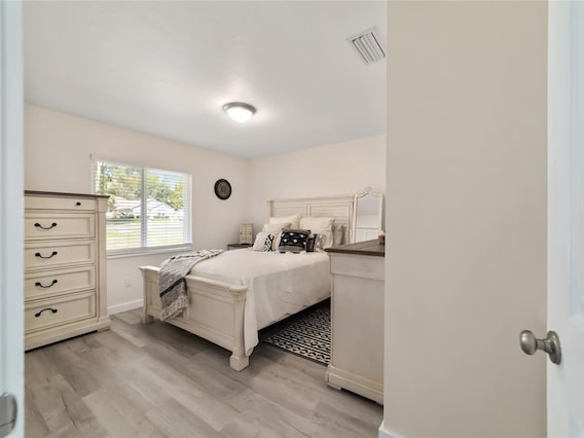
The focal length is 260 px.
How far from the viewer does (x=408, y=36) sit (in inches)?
46.8

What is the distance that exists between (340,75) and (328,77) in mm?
105

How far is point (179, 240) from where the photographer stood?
4041 millimetres

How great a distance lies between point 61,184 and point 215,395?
2.80m

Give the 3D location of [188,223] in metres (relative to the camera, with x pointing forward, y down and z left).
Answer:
(4.13, 0.07, 1.61)

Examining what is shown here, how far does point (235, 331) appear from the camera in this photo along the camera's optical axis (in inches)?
80.4

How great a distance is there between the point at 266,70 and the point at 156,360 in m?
2.53

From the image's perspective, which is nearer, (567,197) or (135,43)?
(567,197)

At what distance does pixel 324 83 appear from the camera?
7.43 feet

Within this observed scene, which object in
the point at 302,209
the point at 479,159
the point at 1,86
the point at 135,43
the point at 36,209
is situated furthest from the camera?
the point at 302,209

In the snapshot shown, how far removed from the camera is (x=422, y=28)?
1.15 meters

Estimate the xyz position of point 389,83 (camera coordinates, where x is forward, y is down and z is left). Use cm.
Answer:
(125, -67, -48)

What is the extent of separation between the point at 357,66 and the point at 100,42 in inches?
71.6

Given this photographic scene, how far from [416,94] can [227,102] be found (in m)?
2.00

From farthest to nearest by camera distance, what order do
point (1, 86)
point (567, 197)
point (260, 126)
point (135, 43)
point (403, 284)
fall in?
1. point (260, 126)
2. point (135, 43)
3. point (403, 284)
4. point (567, 197)
5. point (1, 86)

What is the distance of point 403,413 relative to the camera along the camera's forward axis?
1215 millimetres

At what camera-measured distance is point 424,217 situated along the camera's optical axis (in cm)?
115

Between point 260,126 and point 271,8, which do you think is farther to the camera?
point 260,126

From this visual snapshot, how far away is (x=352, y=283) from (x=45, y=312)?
9.19 feet

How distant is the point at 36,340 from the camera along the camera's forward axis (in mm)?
2380

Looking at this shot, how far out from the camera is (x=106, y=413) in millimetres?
1609

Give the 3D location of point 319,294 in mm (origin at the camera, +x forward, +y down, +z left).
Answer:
(3041, 901, -334)
